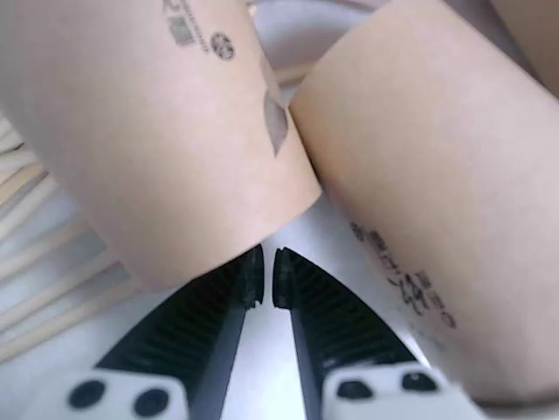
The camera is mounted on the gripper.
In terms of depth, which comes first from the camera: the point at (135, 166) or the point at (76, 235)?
The point at (135, 166).

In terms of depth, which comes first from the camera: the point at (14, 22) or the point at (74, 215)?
The point at (14, 22).

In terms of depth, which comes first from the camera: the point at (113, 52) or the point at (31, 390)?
The point at (113, 52).

